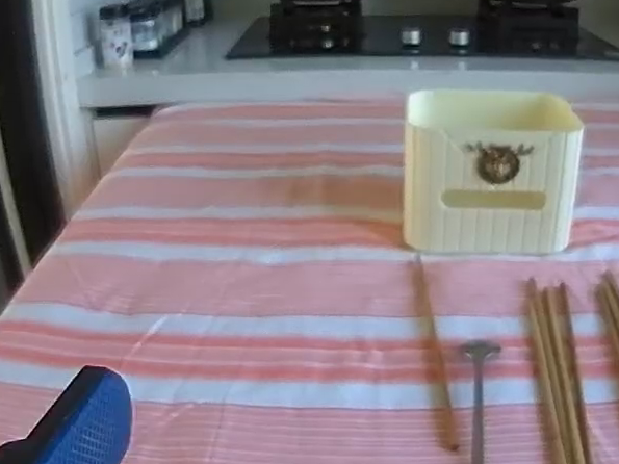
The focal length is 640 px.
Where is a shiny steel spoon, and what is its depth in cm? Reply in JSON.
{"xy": [475, 349], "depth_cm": 47.1}
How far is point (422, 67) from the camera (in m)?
1.036
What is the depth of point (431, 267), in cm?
57.7
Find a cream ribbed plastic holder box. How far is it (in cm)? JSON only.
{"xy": [487, 161], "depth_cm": 56.2}
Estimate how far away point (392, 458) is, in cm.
37.0
